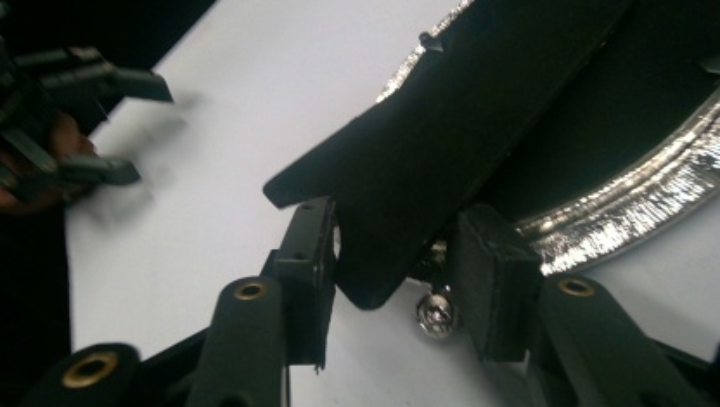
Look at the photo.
Q1. Depth estimate for pixel (715, 288), please. Answer in millimeters. Digits only.
A1. 84

Q2. Which sits further from the lens, pixel (456, 277) or pixel (390, 352)?
A2. pixel (390, 352)

Q3. Of the two, pixel (345, 385) and pixel (71, 52), which is closest to the camera?
A3. pixel (345, 385)

Q4. Tell me the distance between the camera and pixel (561, 56). Answer in millimeters. Digits only.
A4. 111

Q5. Find the real distance, not the image one, between pixel (715, 288) and pixel (345, 385). Answer in millimeters. Digits only.
A5. 98

Q6. Need depth of pixel (687, 148) from the camera. Answer in millimeters. Digits only.
A6. 99

Q7. Please determine how far apart pixel (390, 352) and pixel (71, 52) are. Answer in millimeters. Digits only.
A7. 330

Q8. how far pixel (687, 148) from pixel (456, 277)
Answer in millimeters. Digits only.
A8. 73

